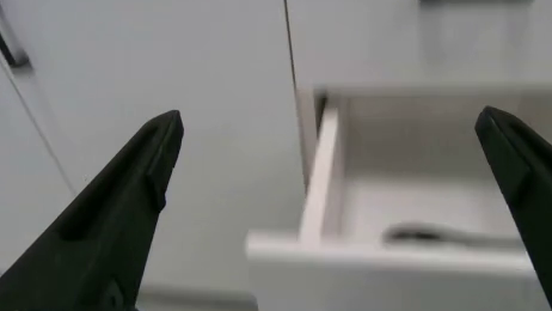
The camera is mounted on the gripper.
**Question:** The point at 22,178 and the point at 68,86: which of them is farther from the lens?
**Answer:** the point at 22,178

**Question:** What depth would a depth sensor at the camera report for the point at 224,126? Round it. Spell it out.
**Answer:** fifty-one centimetres

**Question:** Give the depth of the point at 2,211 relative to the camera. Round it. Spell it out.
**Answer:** seventy centimetres

